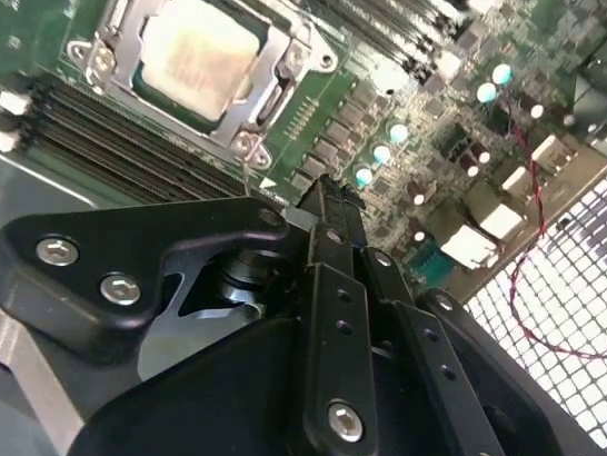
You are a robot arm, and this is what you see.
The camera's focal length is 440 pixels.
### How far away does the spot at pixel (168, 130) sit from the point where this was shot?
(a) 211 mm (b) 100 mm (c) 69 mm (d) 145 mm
(a) 211 mm

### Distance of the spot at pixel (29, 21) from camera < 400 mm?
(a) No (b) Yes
(b) Yes

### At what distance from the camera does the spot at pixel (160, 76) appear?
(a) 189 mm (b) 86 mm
(a) 189 mm

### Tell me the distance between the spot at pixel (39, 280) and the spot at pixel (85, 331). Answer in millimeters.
10 mm

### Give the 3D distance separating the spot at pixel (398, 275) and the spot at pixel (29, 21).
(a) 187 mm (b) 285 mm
(a) 187 mm

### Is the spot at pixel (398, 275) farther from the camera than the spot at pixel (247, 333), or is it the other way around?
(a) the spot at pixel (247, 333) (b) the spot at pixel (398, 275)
(b) the spot at pixel (398, 275)

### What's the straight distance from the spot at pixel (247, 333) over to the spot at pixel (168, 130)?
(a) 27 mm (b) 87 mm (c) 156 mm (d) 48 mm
(c) 156 mm

